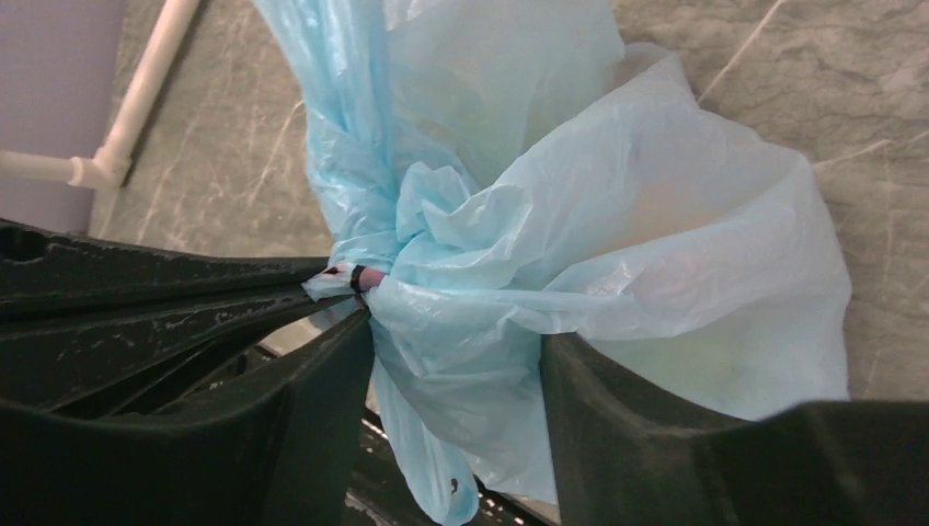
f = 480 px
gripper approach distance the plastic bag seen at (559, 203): 2 cm
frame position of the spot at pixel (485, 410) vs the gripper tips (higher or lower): lower
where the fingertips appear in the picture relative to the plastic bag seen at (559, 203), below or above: below
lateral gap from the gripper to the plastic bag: 3 cm to the right
